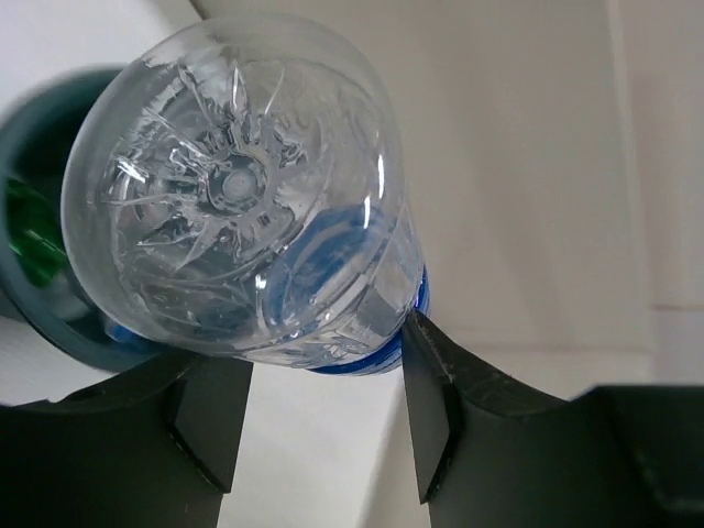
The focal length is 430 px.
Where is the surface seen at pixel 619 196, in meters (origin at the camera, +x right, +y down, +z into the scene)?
(0.417, -0.108, 0.645)

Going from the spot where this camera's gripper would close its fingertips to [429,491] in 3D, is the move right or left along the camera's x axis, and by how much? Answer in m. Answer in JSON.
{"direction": "right", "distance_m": 0.024}

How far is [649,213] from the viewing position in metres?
0.670

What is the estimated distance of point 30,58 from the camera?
0.476 meters

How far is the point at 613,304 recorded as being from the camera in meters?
0.825

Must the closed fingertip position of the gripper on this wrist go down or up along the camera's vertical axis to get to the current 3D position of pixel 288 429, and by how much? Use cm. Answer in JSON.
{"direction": "down", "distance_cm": 26.3}

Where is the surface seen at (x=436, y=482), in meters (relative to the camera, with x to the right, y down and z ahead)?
(0.019, 0.044, 0.088)

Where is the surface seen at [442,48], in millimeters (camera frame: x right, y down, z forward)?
(132, -292, 571)

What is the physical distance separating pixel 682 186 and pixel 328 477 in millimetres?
762

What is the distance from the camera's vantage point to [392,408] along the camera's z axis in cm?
102.1

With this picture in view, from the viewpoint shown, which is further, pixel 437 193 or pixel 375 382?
pixel 375 382

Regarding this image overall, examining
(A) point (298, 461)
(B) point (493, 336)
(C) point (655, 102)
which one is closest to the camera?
(C) point (655, 102)

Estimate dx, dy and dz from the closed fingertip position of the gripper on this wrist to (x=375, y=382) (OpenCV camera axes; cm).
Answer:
(7.7, 24.0, 82.5)

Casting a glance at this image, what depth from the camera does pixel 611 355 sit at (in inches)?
36.62

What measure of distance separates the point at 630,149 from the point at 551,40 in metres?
0.195

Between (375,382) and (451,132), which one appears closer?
(451,132)

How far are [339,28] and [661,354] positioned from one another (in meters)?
0.910

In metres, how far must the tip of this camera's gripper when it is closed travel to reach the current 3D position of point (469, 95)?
0.559

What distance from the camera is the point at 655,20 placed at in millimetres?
482

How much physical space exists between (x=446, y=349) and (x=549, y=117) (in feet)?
1.958

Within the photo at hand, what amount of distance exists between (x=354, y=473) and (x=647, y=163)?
757 millimetres

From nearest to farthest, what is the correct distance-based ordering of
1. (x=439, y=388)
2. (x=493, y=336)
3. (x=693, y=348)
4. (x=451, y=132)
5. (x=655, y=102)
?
(x=439, y=388)
(x=655, y=102)
(x=451, y=132)
(x=693, y=348)
(x=493, y=336)

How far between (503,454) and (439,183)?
0.737 meters

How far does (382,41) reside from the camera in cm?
59.2

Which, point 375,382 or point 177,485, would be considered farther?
point 375,382

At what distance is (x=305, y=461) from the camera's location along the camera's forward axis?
774 mm

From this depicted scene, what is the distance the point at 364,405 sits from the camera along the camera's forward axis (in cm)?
93.4
